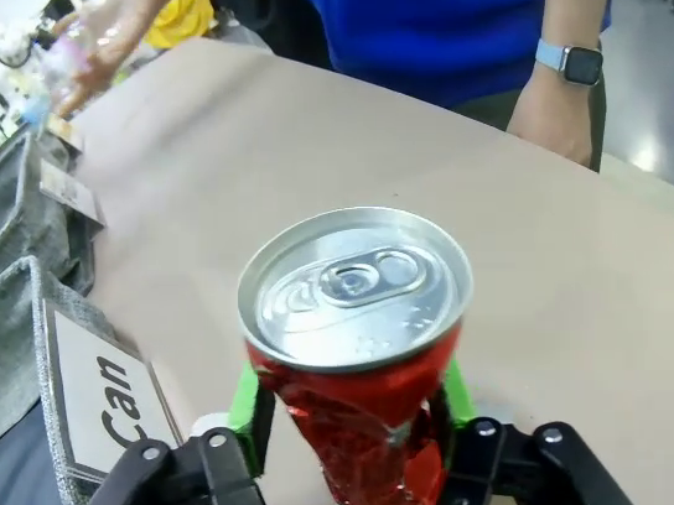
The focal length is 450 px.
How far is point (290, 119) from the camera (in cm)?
43.2
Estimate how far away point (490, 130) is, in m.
0.31
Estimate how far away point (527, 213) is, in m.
0.25
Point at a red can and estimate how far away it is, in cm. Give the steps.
Position in the image: (354, 297)
Edges: (247, 346), (442, 376)
Size in pixels = sqrt((442 - 247)^2 + (376 - 346)^2) = 197 px
Actual size ≈ 4.0 cm
Distance = focal length * actual size / size in pixels = 450 * 4.0 / 197 = 9.1 cm
